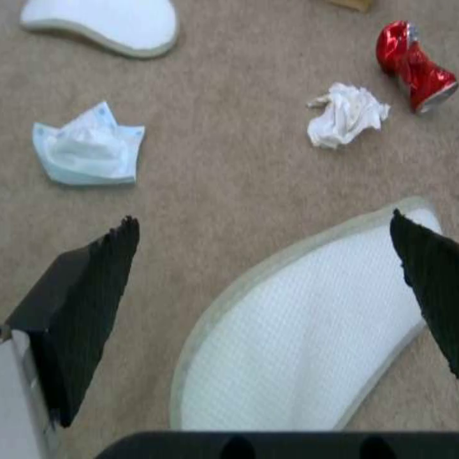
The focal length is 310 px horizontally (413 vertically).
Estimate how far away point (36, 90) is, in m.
0.429
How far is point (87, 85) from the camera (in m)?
0.439
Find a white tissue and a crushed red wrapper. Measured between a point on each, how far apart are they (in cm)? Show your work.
White tissue: pixel (354, 110), depth ≈ 40.6 cm
Crushed red wrapper: pixel (431, 85), depth ≈ 41.0 cm
Gap across the image ≈ 10.8 cm
Depth gap = 41.0 − 40.6 = 0.4 cm
Straight-line distance = √(gap across the image² + depth gap²) = √(10.8² + 0.4²) = 10.8 cm
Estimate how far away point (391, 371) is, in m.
0.263
